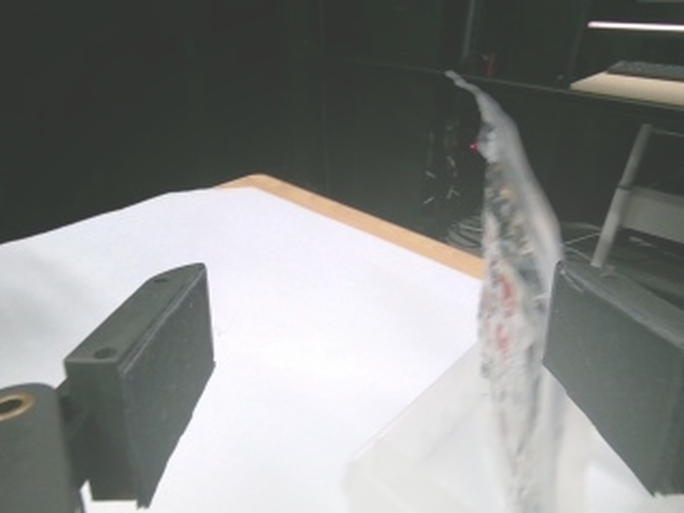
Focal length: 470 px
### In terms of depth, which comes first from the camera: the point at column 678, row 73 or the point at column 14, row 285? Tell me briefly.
Looks like the point at column 14, row 285.

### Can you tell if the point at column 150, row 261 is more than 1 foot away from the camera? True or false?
true

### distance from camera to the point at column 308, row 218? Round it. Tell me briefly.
Maybe 2 feet.

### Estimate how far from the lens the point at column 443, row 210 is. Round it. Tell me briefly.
Roughly 7 feet from the viewpoint.

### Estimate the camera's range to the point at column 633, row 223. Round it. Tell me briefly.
That's 5 feet.

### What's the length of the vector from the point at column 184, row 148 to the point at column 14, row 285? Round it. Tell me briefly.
~3 feet

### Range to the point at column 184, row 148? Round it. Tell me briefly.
Depth: 5 feet.

